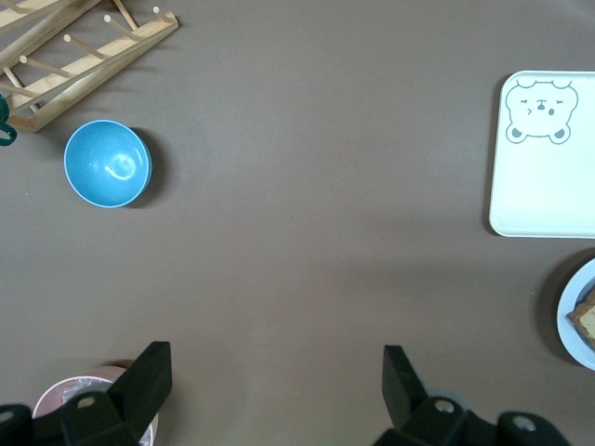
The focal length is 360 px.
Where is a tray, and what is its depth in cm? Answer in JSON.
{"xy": [544, 162], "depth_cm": 59.2}
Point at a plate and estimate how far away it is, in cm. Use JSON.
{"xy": [581, 283], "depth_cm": 59.4}
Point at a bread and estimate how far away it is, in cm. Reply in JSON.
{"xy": [581, 318], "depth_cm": 58.2}
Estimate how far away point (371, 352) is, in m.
0.644
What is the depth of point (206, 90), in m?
0.588
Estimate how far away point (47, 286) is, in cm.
63.8
